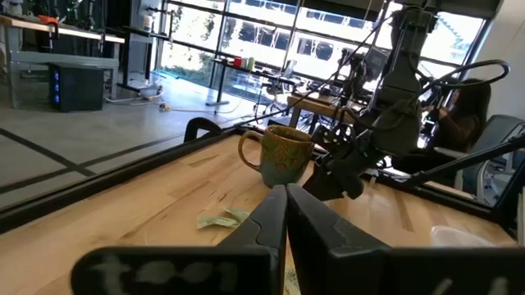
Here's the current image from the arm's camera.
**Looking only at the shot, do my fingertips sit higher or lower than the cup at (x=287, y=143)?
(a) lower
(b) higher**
a

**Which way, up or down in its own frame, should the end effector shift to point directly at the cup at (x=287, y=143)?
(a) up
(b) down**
b

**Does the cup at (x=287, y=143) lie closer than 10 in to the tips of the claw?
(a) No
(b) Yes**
a

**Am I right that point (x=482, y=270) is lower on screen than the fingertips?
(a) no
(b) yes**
b

